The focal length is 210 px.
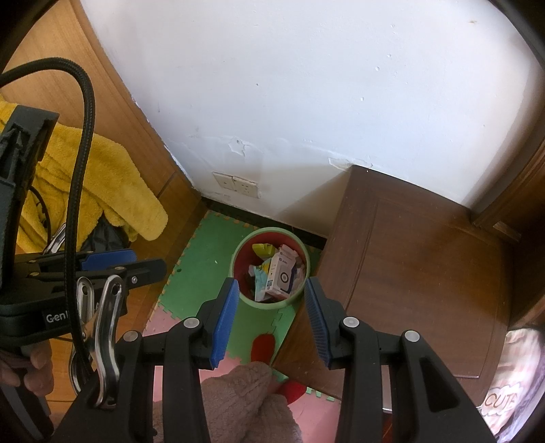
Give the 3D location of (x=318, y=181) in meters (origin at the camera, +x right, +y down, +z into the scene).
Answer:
(0.109, -0.114, 0.495)

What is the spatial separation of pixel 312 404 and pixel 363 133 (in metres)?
0.89

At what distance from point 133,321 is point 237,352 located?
0.51 meters

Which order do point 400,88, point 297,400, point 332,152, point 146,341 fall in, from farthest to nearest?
point 297,400 > point 332,152 > point 400,88 > point 146,341

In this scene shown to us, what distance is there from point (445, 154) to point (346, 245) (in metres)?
0.24

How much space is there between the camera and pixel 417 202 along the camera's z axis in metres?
0.33

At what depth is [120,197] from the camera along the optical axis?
1.397ft

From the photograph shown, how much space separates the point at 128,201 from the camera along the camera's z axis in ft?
1.48

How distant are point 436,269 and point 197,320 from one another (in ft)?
1.19

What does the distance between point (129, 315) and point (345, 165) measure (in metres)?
1.00

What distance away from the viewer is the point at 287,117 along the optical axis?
361 millimetres

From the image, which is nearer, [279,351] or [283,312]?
[279,351]

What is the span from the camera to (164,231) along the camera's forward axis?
0.78m

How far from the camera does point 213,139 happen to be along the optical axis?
520 millimetres

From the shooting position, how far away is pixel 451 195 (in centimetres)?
30.4

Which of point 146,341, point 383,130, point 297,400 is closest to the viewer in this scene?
point 146,341

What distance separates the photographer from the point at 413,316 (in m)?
0.25

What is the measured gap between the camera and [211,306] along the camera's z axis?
0.09 meters

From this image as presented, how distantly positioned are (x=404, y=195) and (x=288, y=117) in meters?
0.27

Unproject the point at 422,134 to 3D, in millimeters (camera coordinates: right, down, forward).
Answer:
(238, -151, 248)

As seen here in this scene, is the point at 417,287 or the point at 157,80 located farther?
the point at 157,80

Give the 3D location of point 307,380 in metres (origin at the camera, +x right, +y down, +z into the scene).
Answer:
(0.048, 0.215, 0.239)

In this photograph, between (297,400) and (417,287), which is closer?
(417,287)
